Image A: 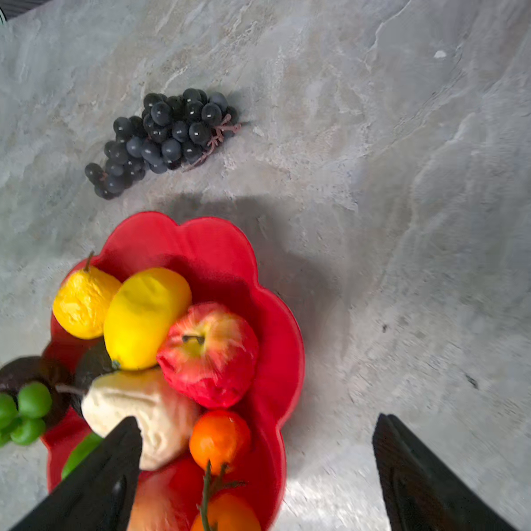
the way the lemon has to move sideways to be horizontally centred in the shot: right.
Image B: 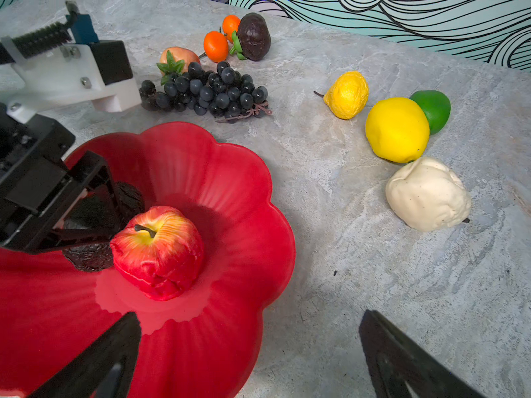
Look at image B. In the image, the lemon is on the right.
